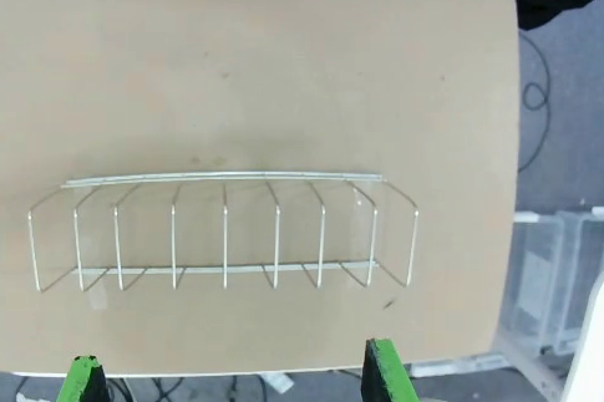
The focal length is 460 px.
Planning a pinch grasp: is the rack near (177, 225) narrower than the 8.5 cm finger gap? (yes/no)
no
